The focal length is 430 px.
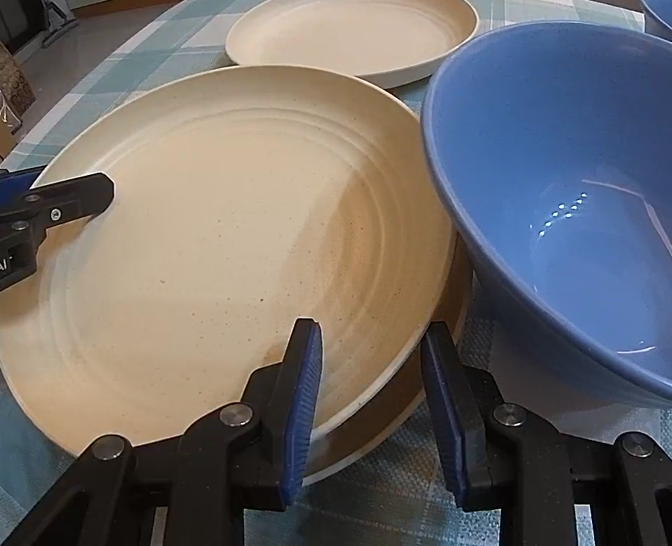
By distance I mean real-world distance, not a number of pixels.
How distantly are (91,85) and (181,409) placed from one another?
1.186 ft

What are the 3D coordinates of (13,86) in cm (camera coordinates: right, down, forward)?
(-131.9, -69.1, 124.3)

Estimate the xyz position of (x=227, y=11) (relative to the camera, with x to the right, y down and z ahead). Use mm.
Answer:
(-124, -280, 397)

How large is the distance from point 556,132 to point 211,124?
0.17 meters

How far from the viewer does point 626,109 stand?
5.98 inches

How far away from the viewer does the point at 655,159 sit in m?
0.15

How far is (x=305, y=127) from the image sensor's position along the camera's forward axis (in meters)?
0.20

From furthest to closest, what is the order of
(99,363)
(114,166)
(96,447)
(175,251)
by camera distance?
(114,166) > (175,251) > (99,363) > (96,447)

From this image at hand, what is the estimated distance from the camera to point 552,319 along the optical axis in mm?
77

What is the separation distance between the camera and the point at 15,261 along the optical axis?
0.399 feet

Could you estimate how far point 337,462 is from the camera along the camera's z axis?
0.12 metres

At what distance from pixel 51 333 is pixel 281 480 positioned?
0.14m

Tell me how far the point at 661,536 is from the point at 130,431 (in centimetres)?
15.1

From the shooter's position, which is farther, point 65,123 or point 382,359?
point 65,123

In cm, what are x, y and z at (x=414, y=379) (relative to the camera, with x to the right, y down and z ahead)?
(2.4, 3.3, 12.8)

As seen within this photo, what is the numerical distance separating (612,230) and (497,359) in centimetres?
7.8

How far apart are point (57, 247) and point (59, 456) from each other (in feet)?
0.32

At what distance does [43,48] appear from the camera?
1817 millimetres

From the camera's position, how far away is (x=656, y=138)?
0.15 metres

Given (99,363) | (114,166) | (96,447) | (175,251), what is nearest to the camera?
(96,447)

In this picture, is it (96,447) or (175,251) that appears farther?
(175,251)

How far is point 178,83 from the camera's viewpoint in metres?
0.21

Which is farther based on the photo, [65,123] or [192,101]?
[65,123]
